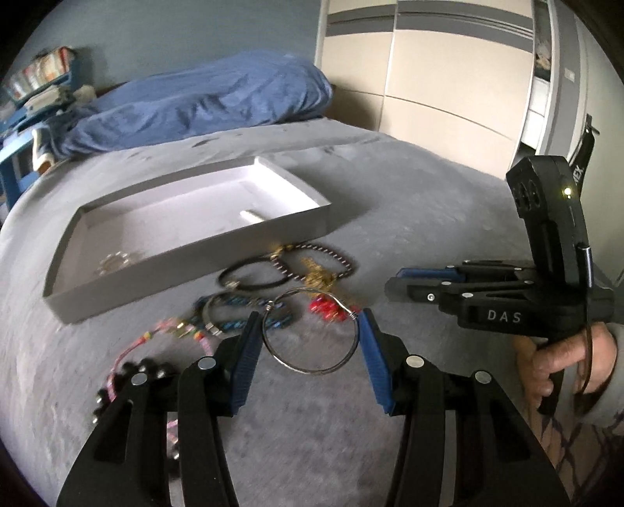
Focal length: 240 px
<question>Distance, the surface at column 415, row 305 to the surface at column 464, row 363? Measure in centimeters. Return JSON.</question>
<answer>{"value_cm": 6.5}</answer>
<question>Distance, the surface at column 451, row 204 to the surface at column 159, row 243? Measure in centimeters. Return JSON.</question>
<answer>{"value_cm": 43.5}</answer>
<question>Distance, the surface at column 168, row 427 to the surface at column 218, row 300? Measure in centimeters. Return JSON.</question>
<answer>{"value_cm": 10.2}</answer>
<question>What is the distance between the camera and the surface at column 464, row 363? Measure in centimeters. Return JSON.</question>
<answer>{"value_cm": 13.9}</answer>
